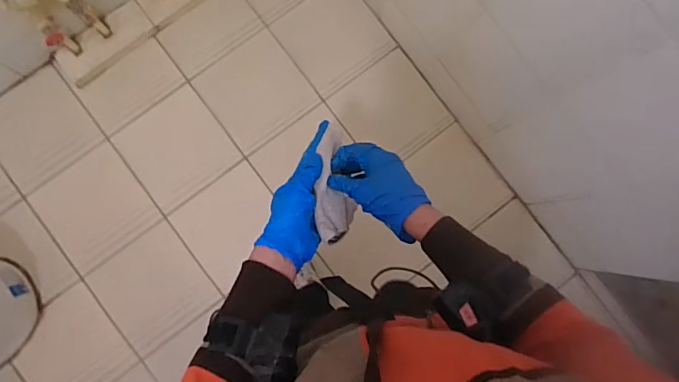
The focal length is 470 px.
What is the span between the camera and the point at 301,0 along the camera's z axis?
1620mm

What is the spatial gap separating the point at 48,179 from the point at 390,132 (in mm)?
1169

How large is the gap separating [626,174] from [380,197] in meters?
0.889

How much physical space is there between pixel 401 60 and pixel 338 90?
234 millimetres

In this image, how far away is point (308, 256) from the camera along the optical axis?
55.1 centimetres

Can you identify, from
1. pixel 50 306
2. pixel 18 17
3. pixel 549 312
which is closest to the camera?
pixel 549 312

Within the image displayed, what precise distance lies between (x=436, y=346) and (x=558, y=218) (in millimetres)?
1265

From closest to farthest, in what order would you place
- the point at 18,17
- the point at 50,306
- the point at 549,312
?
1. the point at 549,312
2. the point at 18,17
3. the point at 50,306

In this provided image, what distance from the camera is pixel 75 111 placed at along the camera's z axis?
1.555m

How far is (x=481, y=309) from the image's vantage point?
46.9cm

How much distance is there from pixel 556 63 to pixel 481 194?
683 millimetres

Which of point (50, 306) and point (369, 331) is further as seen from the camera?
point (50, 306)

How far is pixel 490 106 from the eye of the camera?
54.19 inches

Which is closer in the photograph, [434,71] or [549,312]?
[549,312]

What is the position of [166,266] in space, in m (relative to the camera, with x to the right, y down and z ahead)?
(-0.567, 0.246, 1.542)

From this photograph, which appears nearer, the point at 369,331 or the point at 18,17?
the point at 369,331

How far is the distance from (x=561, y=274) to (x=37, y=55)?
1858mm

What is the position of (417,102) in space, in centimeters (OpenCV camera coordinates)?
(26.6, -30.2, 162.4)

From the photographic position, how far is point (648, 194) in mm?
1132

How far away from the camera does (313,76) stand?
63.57 inches

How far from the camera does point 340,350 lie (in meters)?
0.448

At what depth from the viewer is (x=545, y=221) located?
1554mm

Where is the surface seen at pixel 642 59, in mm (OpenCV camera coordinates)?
(532, -231, 839)
